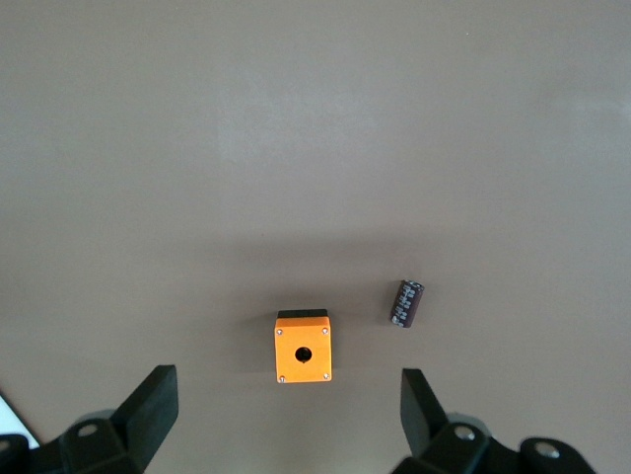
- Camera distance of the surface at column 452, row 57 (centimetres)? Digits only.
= 50.0
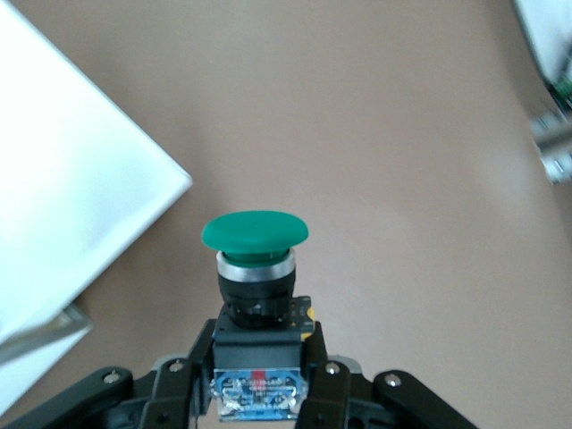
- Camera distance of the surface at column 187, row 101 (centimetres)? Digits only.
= 39.3
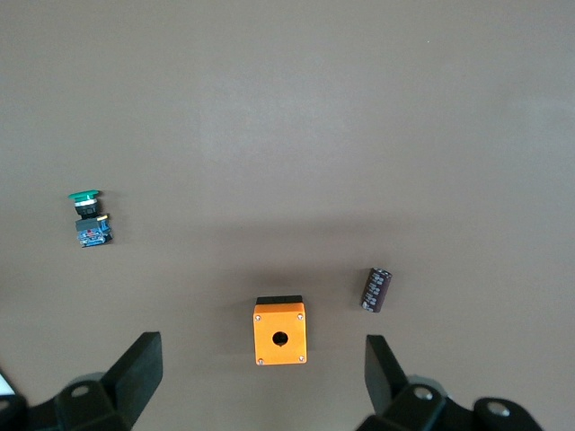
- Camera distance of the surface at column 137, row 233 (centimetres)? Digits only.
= 52.3
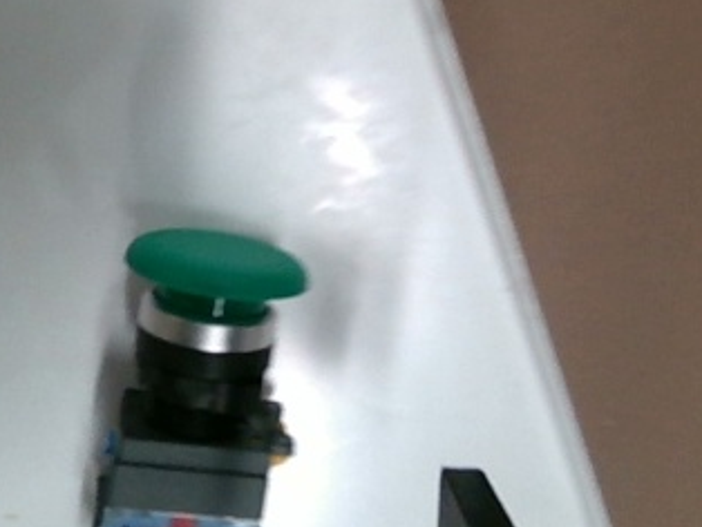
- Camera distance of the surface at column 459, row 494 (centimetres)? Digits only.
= 14.2
